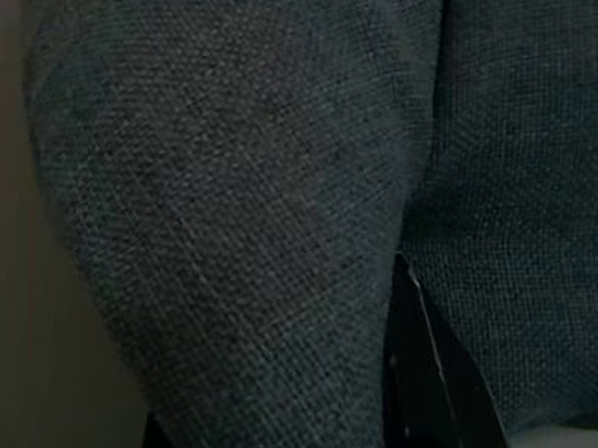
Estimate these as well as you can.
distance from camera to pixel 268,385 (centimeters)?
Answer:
Around 5.9 centimeters.
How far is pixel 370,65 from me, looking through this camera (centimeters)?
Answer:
About 7.3 centimeters from the camera.
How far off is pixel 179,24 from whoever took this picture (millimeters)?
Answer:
The depth is 66 millimeters.
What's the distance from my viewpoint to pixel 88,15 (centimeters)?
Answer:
Close to 7.0 centimeters.
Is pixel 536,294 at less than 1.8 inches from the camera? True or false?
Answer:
False.
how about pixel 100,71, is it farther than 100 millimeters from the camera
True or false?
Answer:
False.
